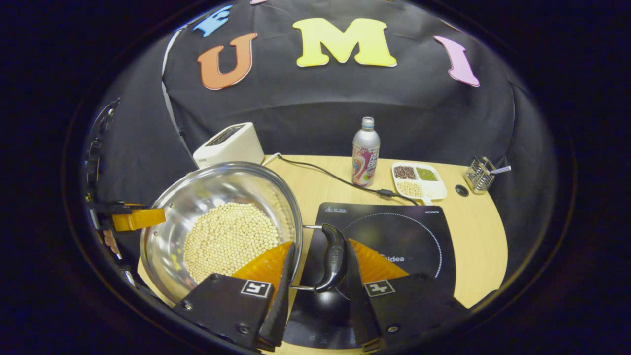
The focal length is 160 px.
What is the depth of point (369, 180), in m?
0.40
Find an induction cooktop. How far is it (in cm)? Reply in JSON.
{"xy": [394, 237], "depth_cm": 23.8}
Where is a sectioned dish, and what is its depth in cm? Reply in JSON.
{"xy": [419, 180], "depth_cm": 39.5}
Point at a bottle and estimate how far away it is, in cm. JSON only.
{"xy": [366, 152], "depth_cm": 33.7}
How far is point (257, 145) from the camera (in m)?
0.50
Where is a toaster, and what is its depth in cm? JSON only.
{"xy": [227, 144], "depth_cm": 35.8}
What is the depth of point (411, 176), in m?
0.41
